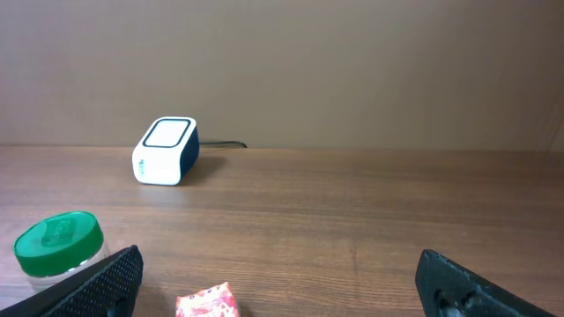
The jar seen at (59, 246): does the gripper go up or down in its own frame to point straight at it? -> down
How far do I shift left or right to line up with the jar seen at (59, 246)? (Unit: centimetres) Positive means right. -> -19.5
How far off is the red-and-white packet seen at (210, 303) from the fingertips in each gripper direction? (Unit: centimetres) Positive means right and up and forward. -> [-6.3, -15.4, 10.5]
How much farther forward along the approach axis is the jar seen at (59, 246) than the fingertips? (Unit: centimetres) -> 12.1
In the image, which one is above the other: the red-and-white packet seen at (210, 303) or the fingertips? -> the fingertips
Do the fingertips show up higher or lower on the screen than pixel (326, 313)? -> higher
